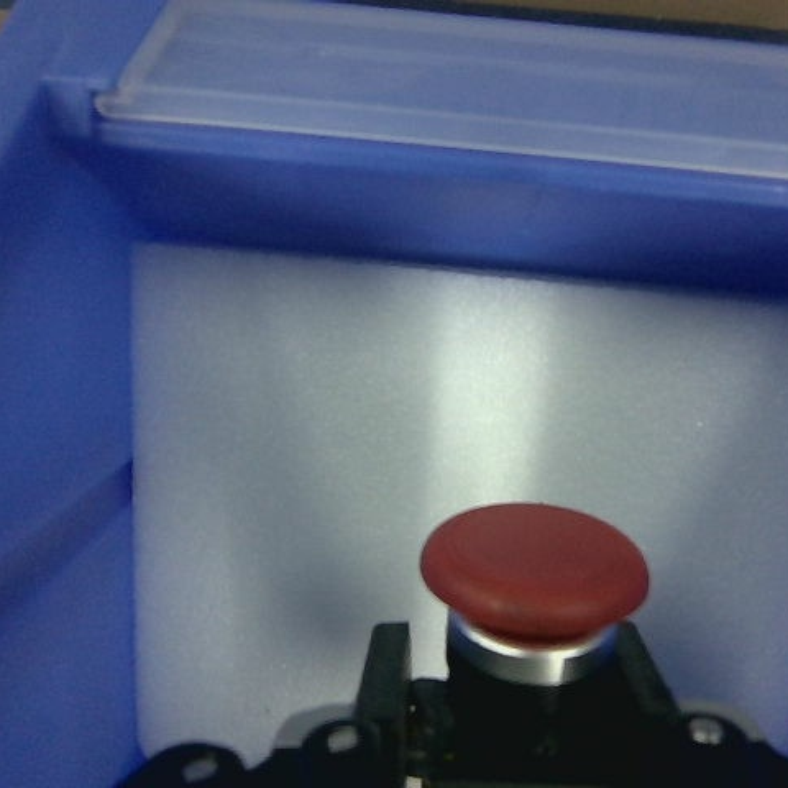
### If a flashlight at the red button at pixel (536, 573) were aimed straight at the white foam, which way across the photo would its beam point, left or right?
Left.

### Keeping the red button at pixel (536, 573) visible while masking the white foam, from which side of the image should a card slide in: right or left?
Left.

